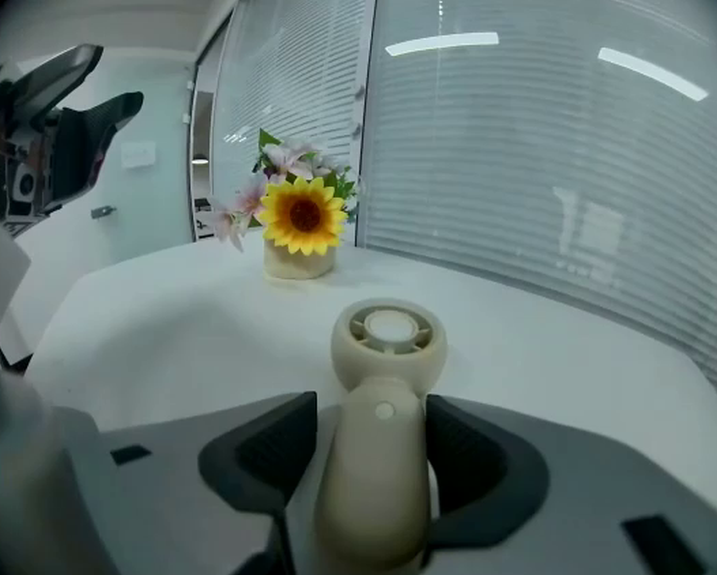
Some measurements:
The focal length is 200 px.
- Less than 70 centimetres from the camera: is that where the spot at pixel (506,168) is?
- yes
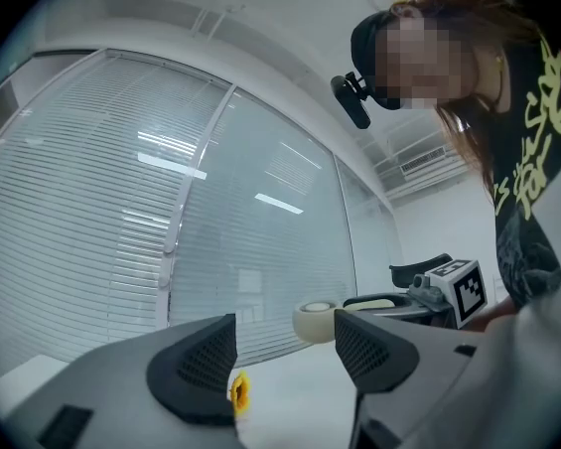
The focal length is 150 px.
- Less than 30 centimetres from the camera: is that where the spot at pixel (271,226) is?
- no
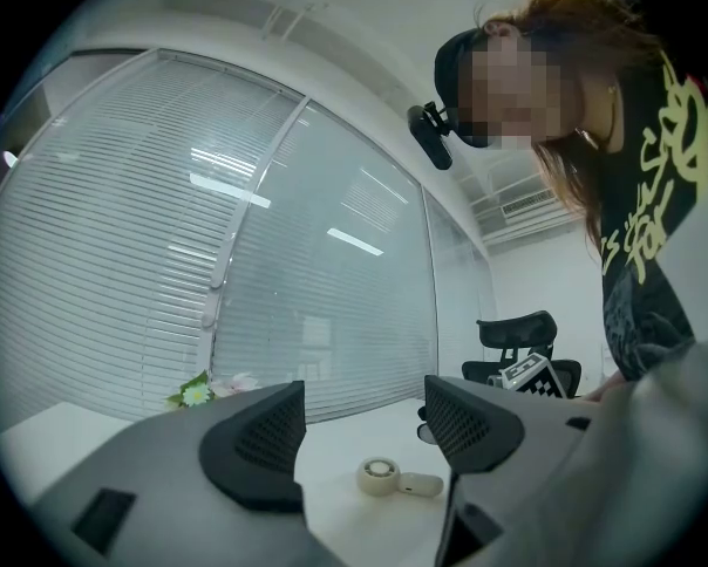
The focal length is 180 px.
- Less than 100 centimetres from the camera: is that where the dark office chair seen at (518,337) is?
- yes
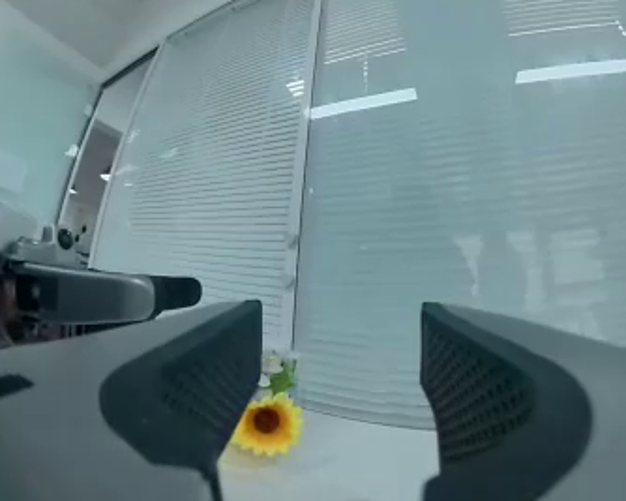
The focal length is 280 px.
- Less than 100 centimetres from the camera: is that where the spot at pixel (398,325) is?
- yes
